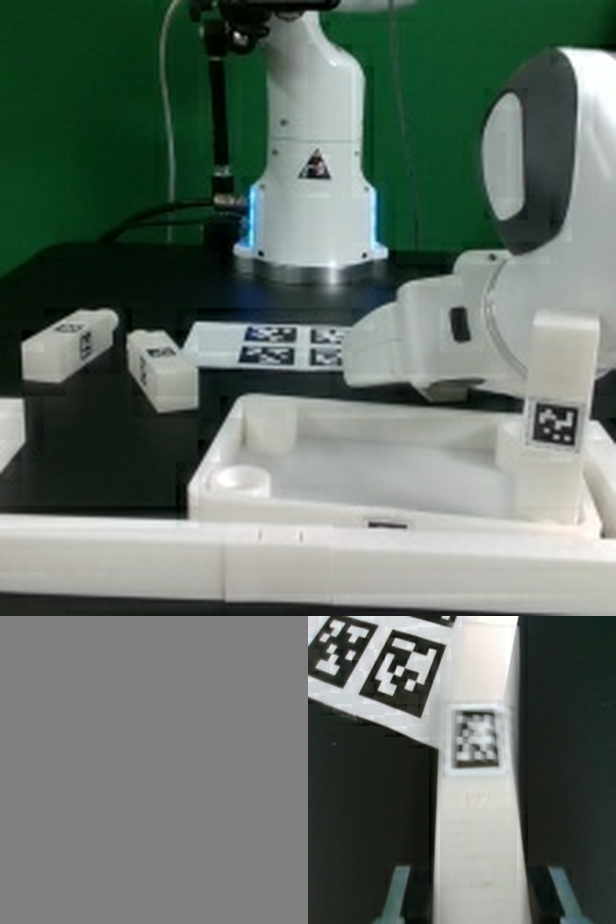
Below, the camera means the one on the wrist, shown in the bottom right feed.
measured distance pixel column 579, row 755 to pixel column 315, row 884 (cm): 14
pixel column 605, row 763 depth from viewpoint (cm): 12
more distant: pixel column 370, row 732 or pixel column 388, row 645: pixel column 388, row 645
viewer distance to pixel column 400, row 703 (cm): 15
